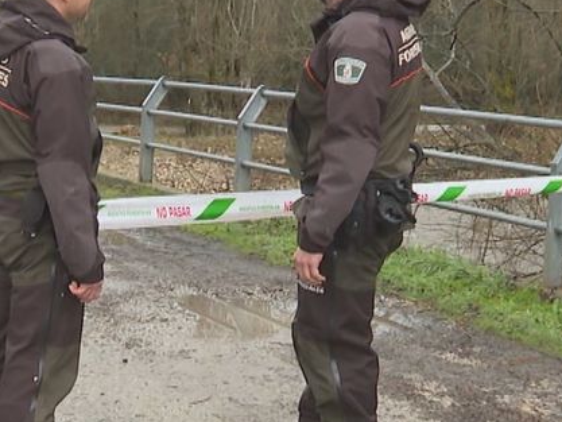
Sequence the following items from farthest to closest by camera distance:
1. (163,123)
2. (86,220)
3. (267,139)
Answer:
(163,123) → (267,139) → (86,220)

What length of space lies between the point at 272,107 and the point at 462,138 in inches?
358

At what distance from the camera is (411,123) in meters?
3.94

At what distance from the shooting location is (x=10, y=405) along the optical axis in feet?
12.1

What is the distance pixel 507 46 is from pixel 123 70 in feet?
55.3

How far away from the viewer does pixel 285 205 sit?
538 centimetres

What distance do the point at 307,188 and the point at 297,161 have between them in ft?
0.35

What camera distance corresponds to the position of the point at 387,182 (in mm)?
3865

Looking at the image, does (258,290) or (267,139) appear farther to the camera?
(267,139)

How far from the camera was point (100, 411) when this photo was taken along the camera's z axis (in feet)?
16.5

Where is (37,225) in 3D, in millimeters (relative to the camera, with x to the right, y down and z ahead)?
(-705, 43, 3601)

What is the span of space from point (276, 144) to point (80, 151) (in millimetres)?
15112

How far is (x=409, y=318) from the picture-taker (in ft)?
23.0

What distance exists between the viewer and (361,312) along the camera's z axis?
398cm

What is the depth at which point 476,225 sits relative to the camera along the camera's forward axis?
9890 millimetres

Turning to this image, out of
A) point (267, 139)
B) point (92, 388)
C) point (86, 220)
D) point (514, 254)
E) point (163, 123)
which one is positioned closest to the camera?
point (86, 220)

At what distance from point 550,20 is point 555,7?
0.19m

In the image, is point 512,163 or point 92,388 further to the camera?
point 512,163

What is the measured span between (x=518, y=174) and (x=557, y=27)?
3.49 meters

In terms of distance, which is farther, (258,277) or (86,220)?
(258,277)

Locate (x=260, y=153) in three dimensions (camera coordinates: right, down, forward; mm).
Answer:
(-287, -792, 17301)

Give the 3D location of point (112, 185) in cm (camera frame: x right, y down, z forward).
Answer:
(-157, -24, 1166)

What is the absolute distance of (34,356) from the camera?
3693 millimetres
